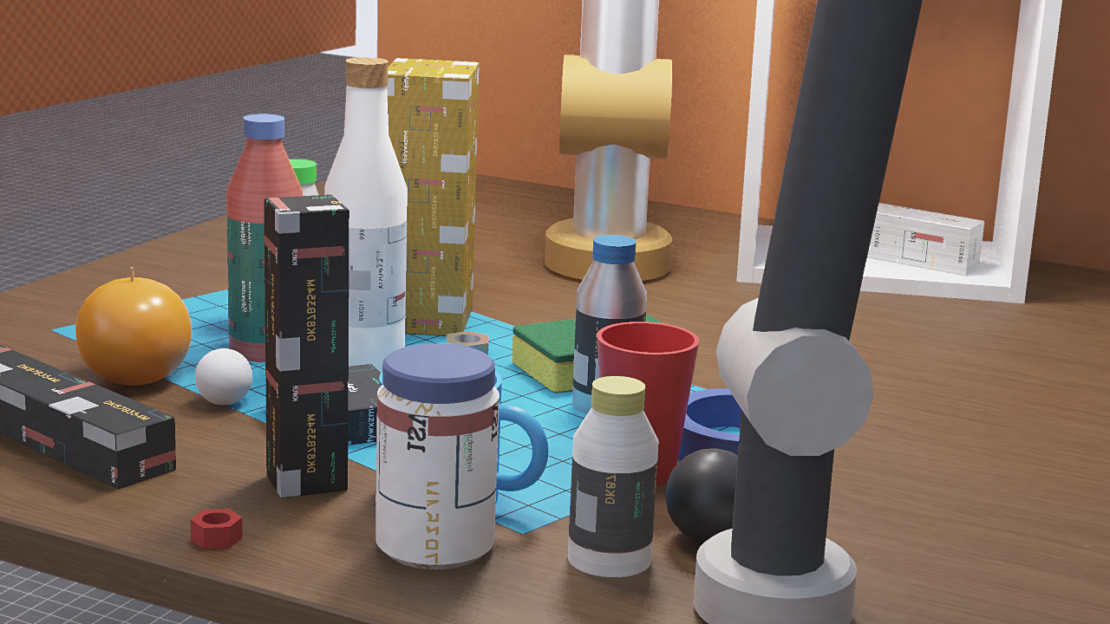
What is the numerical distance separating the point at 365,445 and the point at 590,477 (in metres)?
0.238

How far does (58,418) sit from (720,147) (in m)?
0.879

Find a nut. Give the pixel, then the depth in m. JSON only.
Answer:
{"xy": [216, 529], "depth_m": 1.028}

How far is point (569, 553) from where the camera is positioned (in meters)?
1.033

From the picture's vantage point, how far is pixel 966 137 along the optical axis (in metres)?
1.713

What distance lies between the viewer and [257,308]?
132.9 cm

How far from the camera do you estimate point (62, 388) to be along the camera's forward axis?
3.830ft

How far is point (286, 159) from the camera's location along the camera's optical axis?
1.320 metres

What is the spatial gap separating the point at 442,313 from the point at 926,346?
0.392 meters

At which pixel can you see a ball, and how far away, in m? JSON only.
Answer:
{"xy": [702, 493], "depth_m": 1.036}

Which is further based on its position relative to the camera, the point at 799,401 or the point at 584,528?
the point at 584,528

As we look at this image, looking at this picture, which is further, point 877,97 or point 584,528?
point 584,528

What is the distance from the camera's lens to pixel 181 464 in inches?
45.21

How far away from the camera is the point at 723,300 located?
5.065 feet

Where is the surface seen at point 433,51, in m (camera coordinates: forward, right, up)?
(1.947, -0.133, 0.285)

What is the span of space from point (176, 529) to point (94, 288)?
50.1 cm

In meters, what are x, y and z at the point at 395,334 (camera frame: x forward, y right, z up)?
(1.317, -0.118, -0.017)

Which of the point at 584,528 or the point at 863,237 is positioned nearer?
the point at 863,237

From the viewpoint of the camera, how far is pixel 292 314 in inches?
42.15
